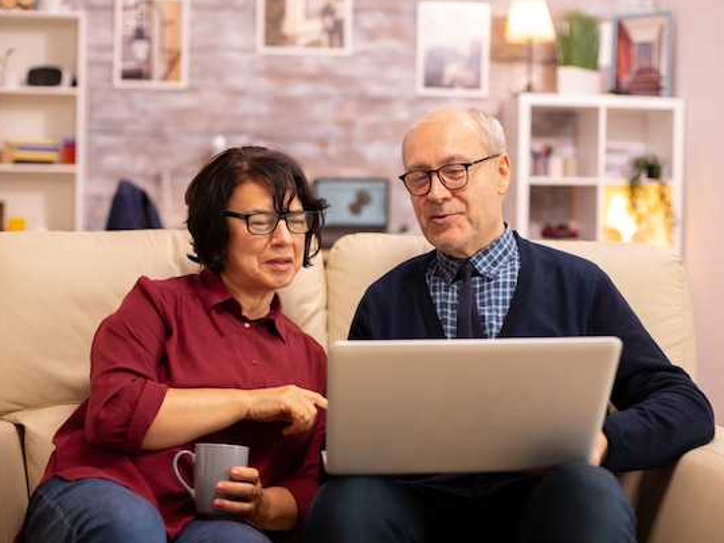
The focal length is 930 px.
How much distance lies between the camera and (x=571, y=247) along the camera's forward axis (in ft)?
6.80

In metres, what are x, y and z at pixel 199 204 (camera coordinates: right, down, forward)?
(-0.32, -0.13, 1.83)

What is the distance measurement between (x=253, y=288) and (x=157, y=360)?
245 mm

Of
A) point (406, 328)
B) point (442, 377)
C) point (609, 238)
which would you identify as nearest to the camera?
point (442, 377)

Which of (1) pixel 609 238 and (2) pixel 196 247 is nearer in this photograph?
(2) pixel 196 247

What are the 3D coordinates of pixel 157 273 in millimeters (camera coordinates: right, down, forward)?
(-440, 4, 2012)

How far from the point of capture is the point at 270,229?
180 centimetres

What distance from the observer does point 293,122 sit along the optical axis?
477 centimetres

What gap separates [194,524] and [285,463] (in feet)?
0.74

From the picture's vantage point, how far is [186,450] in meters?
1.55

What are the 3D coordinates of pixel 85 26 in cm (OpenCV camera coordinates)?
(-134, -119, 452)

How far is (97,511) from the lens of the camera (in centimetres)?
144

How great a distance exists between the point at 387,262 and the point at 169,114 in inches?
116

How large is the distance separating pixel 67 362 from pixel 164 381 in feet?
1.20

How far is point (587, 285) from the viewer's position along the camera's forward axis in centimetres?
181

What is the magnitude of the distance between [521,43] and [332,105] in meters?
1.05

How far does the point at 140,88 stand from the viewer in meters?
4.70

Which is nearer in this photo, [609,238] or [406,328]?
[406,328]

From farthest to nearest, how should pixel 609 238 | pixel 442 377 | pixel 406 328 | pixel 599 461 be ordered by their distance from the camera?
pixel 609 238, pixel 406 328, pixel 599 461, pixel 442 377

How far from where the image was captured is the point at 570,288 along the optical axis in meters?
1.80

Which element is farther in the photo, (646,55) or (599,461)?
(646,55)

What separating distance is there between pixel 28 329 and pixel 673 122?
3444mm

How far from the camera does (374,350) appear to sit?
1254mm
